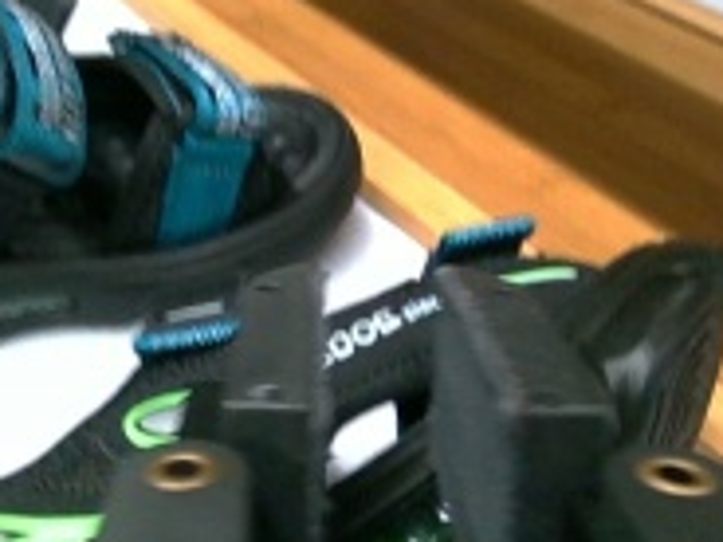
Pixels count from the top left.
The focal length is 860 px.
What depth does the camera see the tipped black-and-green sandal at pixel (406, 347) at? Tell me briefly. Close to 0.123 meters.
Checking: how far is the surface at (312, 41) from my camera right now? Tell me briefly. About 0.355 meters from the camera.
How far away does the surface at (465, 410) sit from the point where this was shot? Answer in a sentence. I'd say 0.086 meters.
More than 0.1 meters between the camera and the surface at (638, 194)? yes
distance camera the surface at (626, 229)
Answer in a sentence. The camera is 0.280 meters from the surface at (626, 229).
Out of the surface at (41, 269) and the surface at (556, 214), which is closer in? Answer in a sentence. The surface at (41, 269) sits closer.
